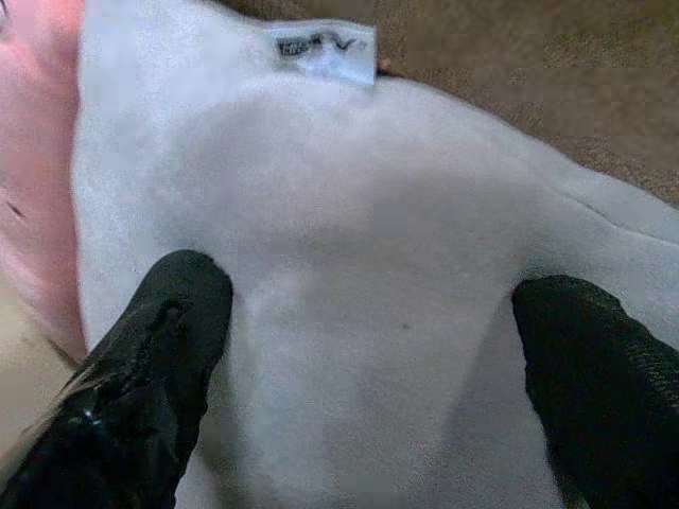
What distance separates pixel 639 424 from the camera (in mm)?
64

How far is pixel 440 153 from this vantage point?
88 millimetres

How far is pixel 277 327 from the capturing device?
3.64 inches

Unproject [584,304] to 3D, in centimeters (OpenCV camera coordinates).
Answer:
(4.6, 1.0, 8.1)

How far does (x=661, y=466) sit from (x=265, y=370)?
70 mm

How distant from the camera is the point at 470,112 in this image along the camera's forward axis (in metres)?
0.09

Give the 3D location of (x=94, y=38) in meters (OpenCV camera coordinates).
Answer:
(-0.066, -0.058, 0.116)

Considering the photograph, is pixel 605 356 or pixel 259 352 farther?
pixel 259 352

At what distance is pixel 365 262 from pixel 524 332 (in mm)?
38

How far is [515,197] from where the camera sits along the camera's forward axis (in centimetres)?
9.0

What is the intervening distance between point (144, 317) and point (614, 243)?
0.318ft

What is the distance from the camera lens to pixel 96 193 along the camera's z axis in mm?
116

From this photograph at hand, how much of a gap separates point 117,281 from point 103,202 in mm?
22

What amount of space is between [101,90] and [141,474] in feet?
0.32

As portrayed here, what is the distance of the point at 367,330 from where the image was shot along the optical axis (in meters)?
0.09

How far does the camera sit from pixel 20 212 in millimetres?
240

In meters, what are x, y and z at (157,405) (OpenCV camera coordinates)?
(-0.027, 0.024, 0.065)

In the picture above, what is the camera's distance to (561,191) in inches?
3.62

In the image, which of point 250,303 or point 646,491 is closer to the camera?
point 646,491

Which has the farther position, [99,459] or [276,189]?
[276,189]

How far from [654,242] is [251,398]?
9.5 cm
